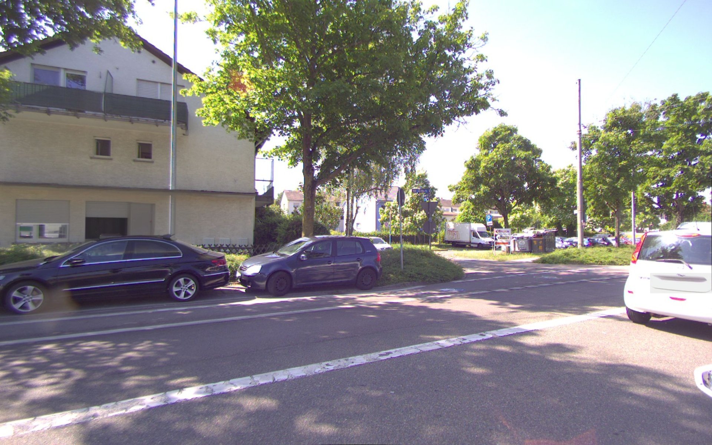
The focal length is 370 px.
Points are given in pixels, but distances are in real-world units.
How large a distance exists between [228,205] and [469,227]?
112ft

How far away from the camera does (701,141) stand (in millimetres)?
25530

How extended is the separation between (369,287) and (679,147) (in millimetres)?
31124

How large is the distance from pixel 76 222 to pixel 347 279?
1615 cm

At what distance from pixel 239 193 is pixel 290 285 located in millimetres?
9117

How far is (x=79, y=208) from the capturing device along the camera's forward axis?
1573 cm

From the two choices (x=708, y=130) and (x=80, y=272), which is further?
(x=708, y=130)

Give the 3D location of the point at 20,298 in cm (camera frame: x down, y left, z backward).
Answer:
(133, 643, -694)

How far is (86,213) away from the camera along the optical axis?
51.9ft

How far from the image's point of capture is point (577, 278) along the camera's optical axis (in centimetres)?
1172

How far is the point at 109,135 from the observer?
16098mm

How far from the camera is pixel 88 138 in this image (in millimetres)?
15831

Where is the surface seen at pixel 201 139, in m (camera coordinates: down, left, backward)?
(-3.96, 7.55, -17.53)

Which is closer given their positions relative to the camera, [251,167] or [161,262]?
[161,262]

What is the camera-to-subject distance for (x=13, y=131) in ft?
48.7

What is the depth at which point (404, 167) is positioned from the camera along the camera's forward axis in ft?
73.6

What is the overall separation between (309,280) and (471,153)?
21.6 meters

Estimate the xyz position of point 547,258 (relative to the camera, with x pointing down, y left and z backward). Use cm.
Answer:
(188, -1099, -2130)

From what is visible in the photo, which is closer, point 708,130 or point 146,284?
point 146,284

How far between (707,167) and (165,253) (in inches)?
1443

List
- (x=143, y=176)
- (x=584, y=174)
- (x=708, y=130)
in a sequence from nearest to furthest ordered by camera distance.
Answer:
(x=143, y=176), (x=584, y=174), (x=708, y=130)

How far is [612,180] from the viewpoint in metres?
22.1

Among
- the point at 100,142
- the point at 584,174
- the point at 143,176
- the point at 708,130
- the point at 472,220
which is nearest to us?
the point at 143,176
